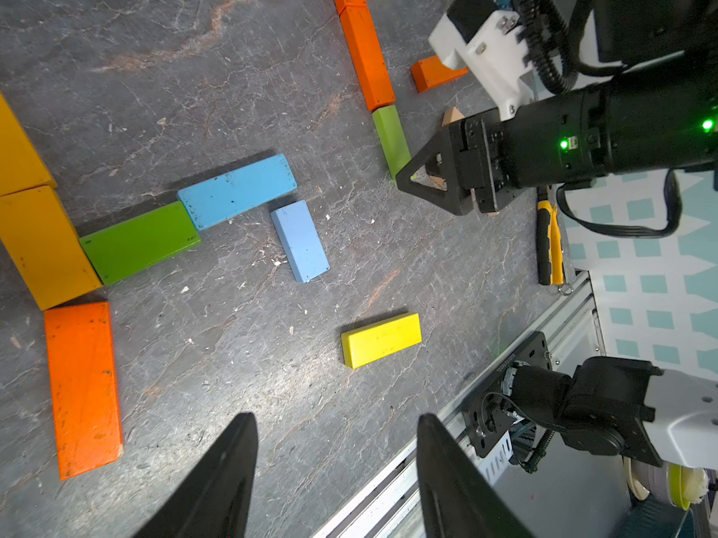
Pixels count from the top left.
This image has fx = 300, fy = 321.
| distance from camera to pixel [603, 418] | 0.33 meters. |
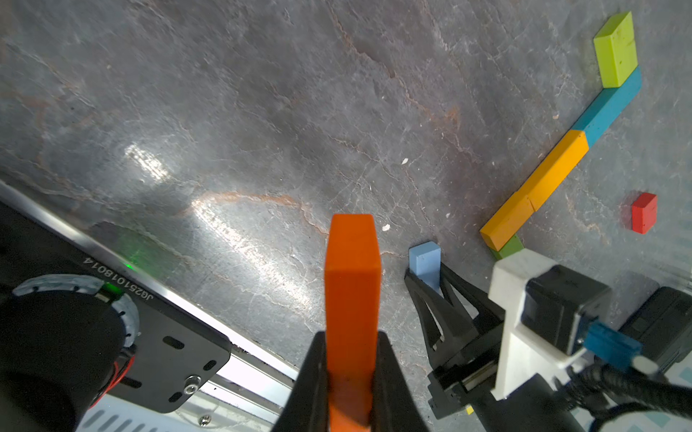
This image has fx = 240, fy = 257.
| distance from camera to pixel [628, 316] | 0.53 meters. |
